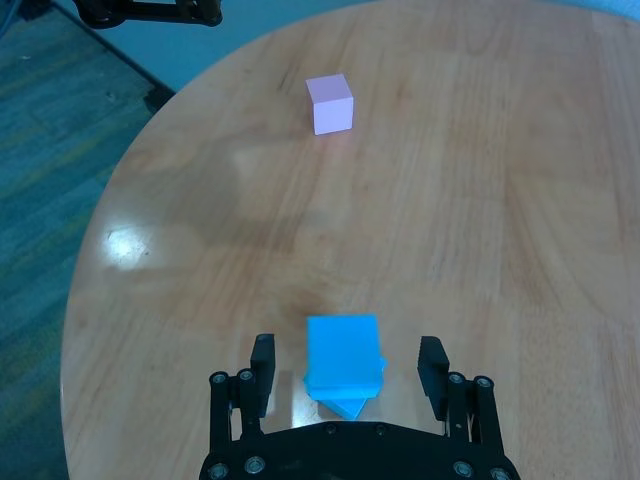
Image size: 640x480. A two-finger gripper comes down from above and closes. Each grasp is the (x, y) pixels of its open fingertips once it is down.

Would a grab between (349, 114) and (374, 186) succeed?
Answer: No

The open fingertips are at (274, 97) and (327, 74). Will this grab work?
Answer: No

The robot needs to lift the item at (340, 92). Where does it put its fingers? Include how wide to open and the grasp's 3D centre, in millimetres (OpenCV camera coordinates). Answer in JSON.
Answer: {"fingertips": [[296, 118], [360, 107]], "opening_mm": 53, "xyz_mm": [7, -103, 316]}

